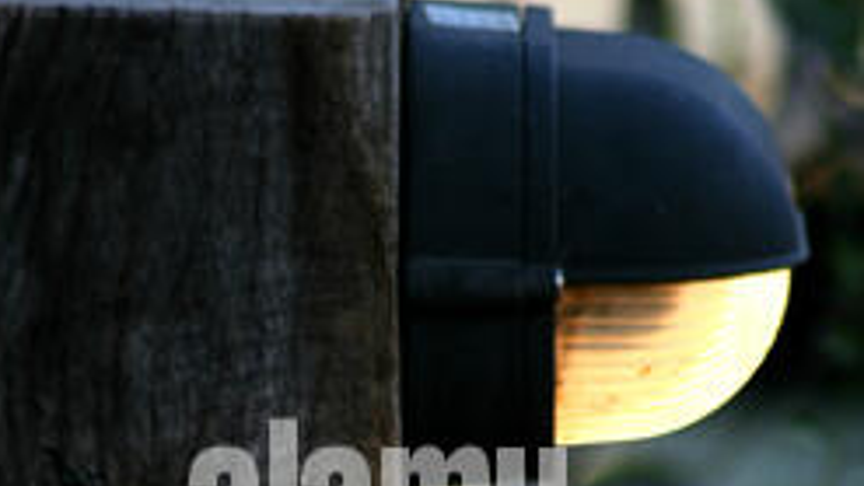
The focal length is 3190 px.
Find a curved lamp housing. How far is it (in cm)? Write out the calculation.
Location: (582, 232)
Opposite edges: (526, 12), (634, 438)
Size in the image = sqrt((634 - 526)^2 + (438 - 12)^2) = 439 px
True size: about 15.3 cm
Depth = focal length * true size / size in the image = 3190 * 15.3 / 439 = 111.2 cm
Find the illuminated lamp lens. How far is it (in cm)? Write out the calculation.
Location: (659, 351)
Opposite edges: (557, 396), (788, 291)
Size in the image = sqrt((788 - 557)^2 + (396 - 291)^2) = 254 px
True size: about 9.3 cm
Depth = focal length * true size / size in the image = 3190 * 9.3 / 254 = 116.8 cm
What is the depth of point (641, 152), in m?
1.110
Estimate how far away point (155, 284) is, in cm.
106.7
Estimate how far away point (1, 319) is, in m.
1.068
